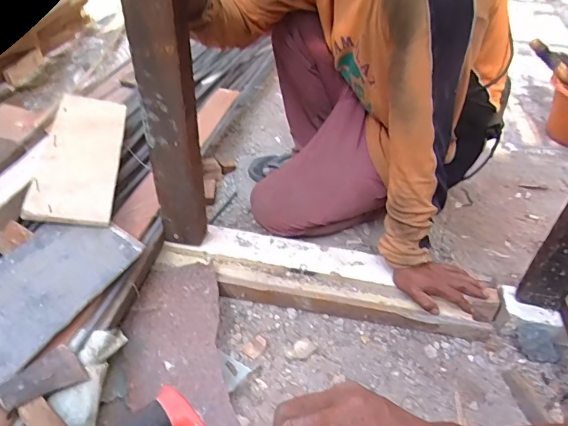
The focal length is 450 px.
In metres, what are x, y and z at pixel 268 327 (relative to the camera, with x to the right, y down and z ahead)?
(-0.029, 0.212, 0.836)

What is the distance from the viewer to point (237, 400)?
2.426 ft

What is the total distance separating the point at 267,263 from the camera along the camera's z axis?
2.835 feet

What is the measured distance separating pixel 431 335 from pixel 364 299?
137 mm

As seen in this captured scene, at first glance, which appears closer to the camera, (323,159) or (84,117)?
(323,159)

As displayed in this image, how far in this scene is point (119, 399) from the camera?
733 mm

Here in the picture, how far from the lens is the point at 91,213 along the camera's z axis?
77.1 cm

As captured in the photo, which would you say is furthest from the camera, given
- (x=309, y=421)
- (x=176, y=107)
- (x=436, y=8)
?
(x=176, y=107)

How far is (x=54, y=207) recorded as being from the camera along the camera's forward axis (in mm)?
753

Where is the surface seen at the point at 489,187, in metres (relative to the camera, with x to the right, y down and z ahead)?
(0.523, -0.064, 1.148)

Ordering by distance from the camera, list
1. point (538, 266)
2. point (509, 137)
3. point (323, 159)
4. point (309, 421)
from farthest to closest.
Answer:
point (509, 137)
point (323, 159)
point (538, 266)
point (309, 421)

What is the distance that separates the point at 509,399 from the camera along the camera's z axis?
74.9 cm

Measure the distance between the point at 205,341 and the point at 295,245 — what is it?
0.26m

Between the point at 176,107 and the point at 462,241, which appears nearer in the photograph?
the point at 176,107

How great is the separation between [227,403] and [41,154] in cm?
56.3

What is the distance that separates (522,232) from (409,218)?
1.410ft

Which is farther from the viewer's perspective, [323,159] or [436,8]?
[323,159]

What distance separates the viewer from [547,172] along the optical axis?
121.9 centimetres

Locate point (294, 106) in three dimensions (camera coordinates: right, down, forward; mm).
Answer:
(24, -235, 991)

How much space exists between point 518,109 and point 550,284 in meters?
0.93

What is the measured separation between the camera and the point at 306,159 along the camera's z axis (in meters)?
0.87

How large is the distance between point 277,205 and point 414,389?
1.374 feet

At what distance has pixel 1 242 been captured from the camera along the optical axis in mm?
744
